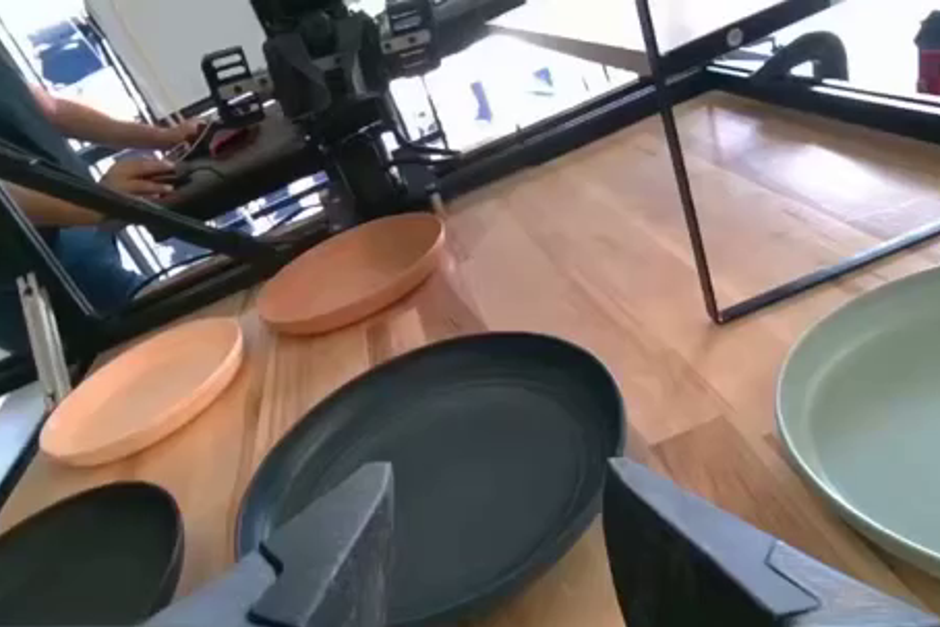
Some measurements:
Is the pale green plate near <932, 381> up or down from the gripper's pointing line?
You'd move down.

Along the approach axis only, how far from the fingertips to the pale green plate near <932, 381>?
Around 6.7 in to go.

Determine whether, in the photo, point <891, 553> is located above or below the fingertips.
Point <891, 553> appears below the fingertips in the photo.

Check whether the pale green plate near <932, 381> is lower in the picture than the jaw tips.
Nope.

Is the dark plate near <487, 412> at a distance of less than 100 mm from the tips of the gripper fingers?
nope

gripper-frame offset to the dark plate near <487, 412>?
Move the gripper 0.7 in to the right, 3.7 in down and 9.6 in forward.

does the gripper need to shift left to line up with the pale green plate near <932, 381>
nope

